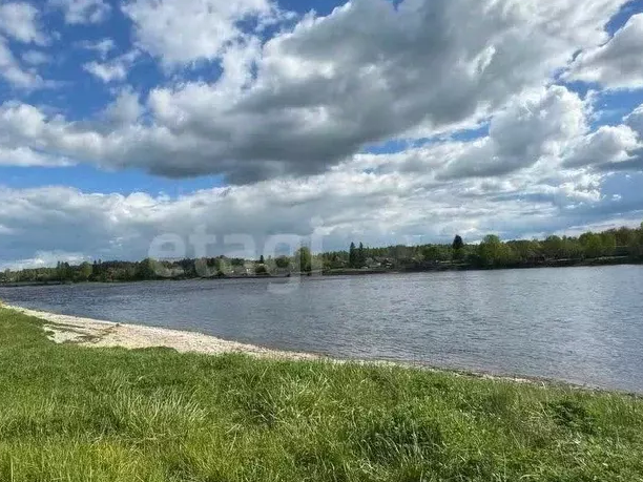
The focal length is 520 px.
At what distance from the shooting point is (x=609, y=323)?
108 feet

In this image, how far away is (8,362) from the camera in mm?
12348

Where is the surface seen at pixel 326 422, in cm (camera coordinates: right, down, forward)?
(2, 252, 721)

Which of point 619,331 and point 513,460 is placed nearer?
point 513,460

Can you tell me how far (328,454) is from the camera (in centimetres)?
583

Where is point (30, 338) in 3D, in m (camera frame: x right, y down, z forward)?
(-12.60, 4.27, 20.71)

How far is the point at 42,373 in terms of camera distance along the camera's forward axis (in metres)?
10.8

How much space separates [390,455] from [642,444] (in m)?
3.50

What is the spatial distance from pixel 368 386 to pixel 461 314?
1273 inches

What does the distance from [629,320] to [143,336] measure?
92.9ft

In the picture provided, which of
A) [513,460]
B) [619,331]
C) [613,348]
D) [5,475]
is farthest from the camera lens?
[619,331]

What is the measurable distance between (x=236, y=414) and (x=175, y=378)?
2921mm

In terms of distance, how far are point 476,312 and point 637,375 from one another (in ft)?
70.4

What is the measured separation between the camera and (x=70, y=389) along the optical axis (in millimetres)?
8962

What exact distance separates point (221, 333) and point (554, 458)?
29.6m

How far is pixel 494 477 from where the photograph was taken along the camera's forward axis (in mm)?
4856

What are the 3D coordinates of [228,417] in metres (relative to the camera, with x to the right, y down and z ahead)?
(-1.41, 2.65, 7.56)

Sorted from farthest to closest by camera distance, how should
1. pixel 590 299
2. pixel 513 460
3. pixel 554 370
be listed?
1. pixel 590 299
2. pixel 554 370
3. pixel 513 460

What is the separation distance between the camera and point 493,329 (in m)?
32.2

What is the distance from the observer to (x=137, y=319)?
43.0 metres

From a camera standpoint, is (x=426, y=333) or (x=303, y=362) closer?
(x=303, y=362)

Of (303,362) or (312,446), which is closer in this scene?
(312,446)

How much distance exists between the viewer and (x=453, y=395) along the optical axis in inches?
373
